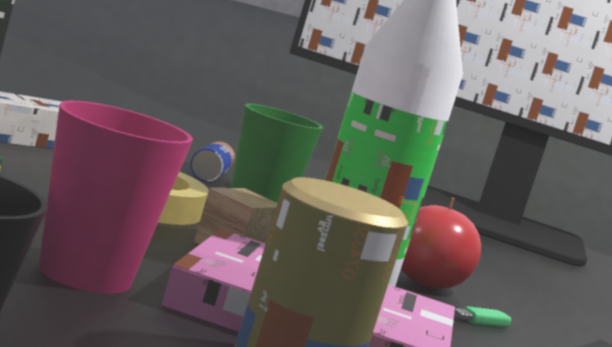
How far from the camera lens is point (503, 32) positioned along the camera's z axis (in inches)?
49.73

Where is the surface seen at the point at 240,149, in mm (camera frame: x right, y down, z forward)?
(-56, -21, 915)

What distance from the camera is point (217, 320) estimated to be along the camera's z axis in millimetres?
671

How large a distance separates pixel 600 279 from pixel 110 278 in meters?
0.675

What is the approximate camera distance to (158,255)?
2.546 feet

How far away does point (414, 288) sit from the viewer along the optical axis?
0.898 meters

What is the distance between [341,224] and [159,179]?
0.139m

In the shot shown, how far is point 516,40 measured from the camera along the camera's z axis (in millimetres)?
1261

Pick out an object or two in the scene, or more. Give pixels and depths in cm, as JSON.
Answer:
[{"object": "can", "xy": [319, 287], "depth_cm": 57.7}, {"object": "monitor", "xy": [564, 43], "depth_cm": 125.0}, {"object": "cup", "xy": [106, 193], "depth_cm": 64.2}]

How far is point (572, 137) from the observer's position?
126.1 centimetres

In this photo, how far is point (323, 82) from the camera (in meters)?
2.483

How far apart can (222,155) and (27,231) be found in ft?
1.887

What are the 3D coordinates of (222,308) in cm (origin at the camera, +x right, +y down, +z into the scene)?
(-5.2, 8.4, 66.9)

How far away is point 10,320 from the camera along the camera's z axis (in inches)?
22.89
